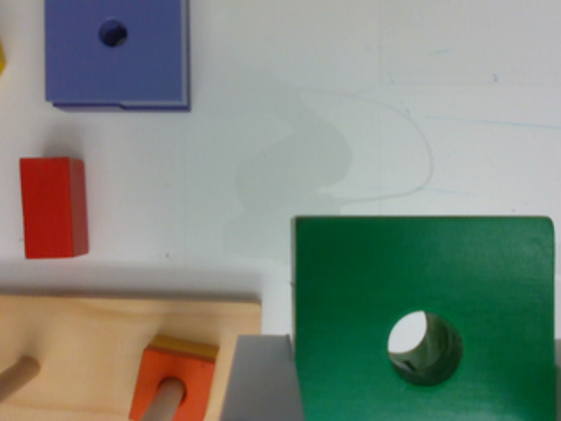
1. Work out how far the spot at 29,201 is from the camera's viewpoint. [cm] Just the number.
31.9
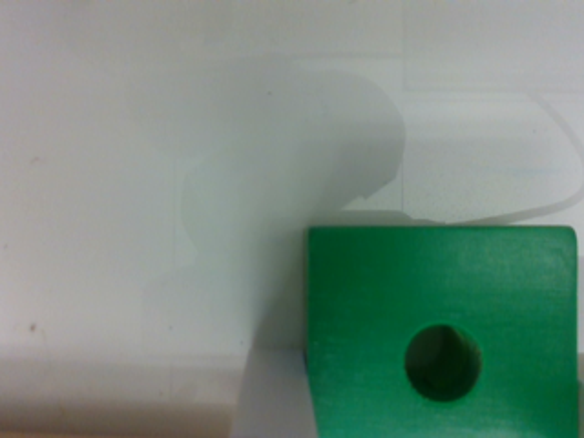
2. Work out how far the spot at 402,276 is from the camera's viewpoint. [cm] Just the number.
12.1
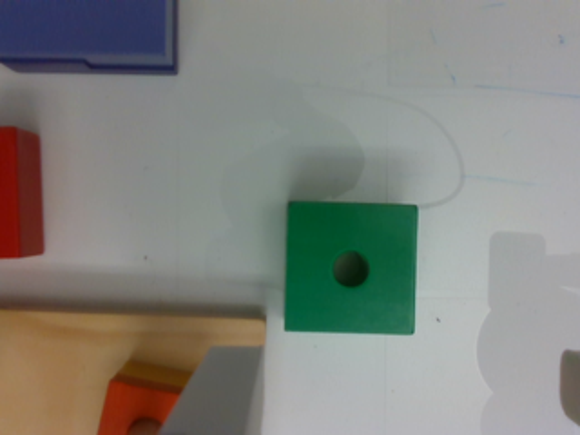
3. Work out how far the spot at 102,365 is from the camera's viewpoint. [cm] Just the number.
26.2
